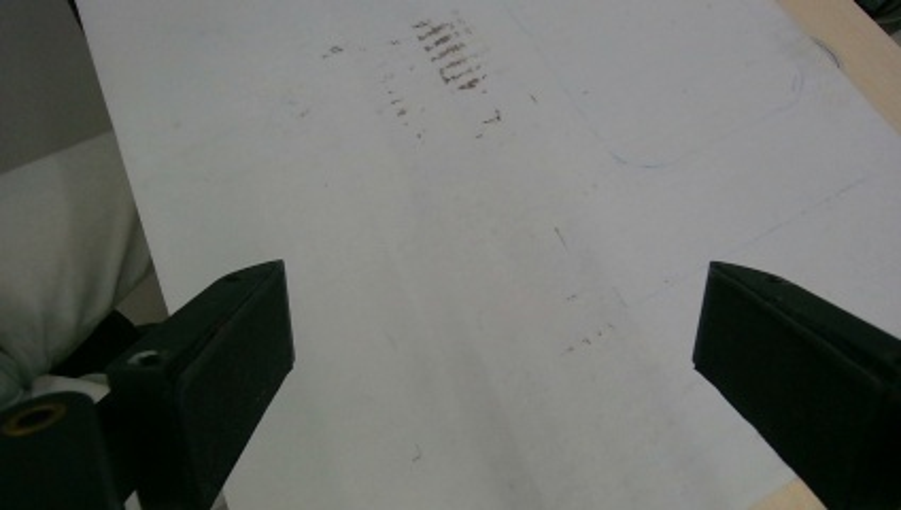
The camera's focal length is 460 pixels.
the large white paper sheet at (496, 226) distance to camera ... 0.30 m
